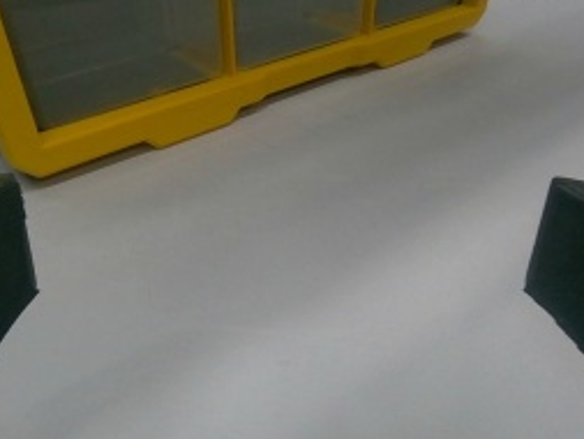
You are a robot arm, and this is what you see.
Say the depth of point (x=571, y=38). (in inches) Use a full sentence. The depth of point (x=571, y=38) is 17.1 inches.
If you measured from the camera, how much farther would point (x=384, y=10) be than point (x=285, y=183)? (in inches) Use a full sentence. Point (x=384, y=10) sits deeper in the scene than point (x=285, y=183), by 4.4 inches.
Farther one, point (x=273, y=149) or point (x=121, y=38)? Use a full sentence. Of point (x=273, y=149) and point (x=121, y=38), the camera is farther from point (x=273, y=149).
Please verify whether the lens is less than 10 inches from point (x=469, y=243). yes
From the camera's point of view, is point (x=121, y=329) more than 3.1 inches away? yes
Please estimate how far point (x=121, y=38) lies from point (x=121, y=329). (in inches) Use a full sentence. The real-world distance between point (x=121, y=38) and point (x=121, y=329) is approximately 5.9 inches.
